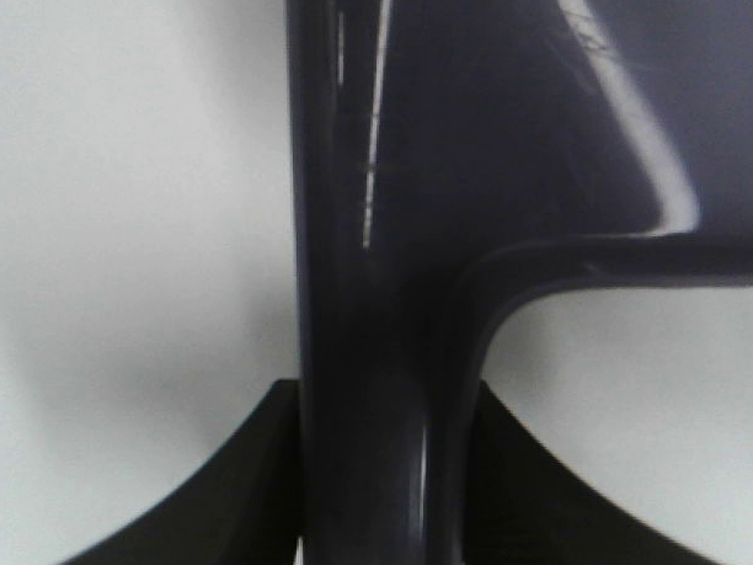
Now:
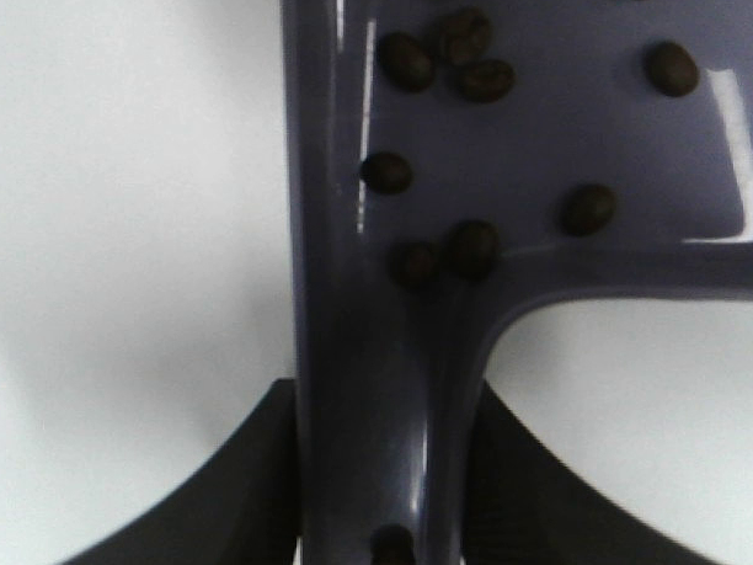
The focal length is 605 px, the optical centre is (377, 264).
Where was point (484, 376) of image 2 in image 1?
[481, 375]
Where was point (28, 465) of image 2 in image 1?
[32, 476]
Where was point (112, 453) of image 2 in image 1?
[115, 462]
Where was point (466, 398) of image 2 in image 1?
on the gripper
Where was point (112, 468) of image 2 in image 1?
[115, 478]
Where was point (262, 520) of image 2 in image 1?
on the gripper
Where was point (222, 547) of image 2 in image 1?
on the gripper
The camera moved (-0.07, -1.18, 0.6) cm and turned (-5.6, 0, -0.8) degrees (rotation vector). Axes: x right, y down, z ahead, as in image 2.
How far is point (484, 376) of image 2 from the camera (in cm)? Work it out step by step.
Match in image 1: (481, 375)
Lens distortion: small
With the camera's turn undone = (481, 375) rotated by (5.6, 0, 0.8) degrees = (479, 316)
Disparity in y = 316 − 376 = -60 px
Pixels from centre = 316 − 264 = 52 px
Depth = (focal length × move down − pixels from centre × move ahead) ÷ disparity = (605 × (-1.18) − 52 × 0.6) ÷ (-60) = (-713.9 − 31.2) ÷ (-60) = -745.1 ÷ (-60) = 12.4 cm
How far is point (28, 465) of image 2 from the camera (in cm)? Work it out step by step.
Match in image 1: (32, 476)
Lens distortion: small
With the camera's turn undone = (32, 476) rotated by (5.6, 0, 0.8) degrees = (39, 407)
Disparity in y = 407 − 465 = -58 px
Pixels from centre = 407 − 264 = 143 px
Depth = (focal length × move down − pixels from centre × move ahead) ÷ disparity = (605 × (-1.18) − 143 × 0.6) ÷ (-58) = (-713.9 − 85.8) ÷ (-58) = -799.7 ÷ (-58) = 13.8 cm
